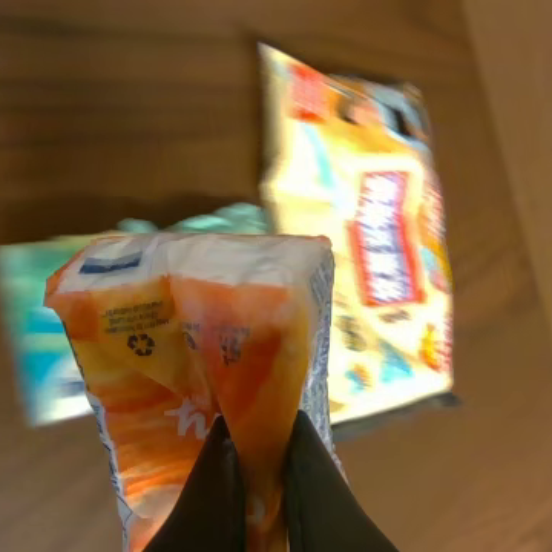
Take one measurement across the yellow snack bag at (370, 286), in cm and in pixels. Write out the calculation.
Physical size: about 18.8 cm
Edges: (326, 75), (396, 407)
Size in the image = sqrt((396 - 326)^2 + (407 - 75)^2) = 339 px
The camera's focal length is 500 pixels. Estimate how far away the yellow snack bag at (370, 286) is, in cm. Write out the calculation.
Depth = focal length * physical size / size in the image = 500 * 18.8 / 339 = 27.7 cm
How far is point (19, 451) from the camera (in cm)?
21.9
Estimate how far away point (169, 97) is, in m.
0.271
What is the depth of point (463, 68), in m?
0.410
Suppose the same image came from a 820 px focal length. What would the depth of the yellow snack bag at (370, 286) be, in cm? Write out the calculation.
Depth = focal length * physical size / size in the image = 820 * 18.8 / 339 = 45.5 cm
